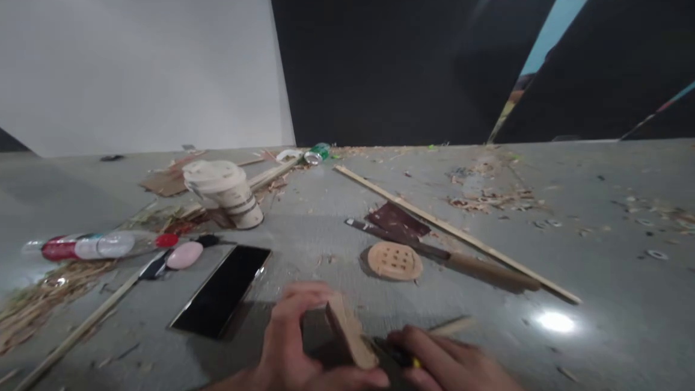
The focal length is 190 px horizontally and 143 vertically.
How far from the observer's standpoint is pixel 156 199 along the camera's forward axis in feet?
1.563

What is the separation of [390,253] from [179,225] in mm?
458

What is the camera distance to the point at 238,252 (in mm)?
338

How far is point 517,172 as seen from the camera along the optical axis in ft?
1.984

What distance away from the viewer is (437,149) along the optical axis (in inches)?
29.00

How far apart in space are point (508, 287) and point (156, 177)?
93.3cm

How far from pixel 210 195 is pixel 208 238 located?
0.533 ft

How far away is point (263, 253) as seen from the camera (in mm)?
338

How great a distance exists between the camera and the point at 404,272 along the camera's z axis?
302mm

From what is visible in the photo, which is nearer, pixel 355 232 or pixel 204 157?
pixel 355 232

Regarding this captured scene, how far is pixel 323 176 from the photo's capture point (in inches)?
22.66

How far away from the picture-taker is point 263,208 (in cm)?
44.7

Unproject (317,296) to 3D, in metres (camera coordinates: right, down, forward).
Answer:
(-0.025, 0.113, 0.156)

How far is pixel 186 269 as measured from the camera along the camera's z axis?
1.018 feet

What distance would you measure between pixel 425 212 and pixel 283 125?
2.182 feet

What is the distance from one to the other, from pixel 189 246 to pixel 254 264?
0.140 m

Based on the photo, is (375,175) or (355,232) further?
(375,175)

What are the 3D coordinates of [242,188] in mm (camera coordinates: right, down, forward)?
(-184, -15, 315)

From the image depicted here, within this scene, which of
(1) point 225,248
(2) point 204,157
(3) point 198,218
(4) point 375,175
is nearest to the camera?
(1) point 225,248

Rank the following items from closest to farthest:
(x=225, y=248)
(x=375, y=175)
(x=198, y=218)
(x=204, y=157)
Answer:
1. (x=225, y=248)
2. (x=198, y=218)
3. (x=375, y=175)
4. (x=204, y=157)

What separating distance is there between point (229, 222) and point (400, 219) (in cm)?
33.6

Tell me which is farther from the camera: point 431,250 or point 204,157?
point 204,157

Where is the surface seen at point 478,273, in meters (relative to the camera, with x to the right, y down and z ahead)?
(0.206, 0.165, 0.316)
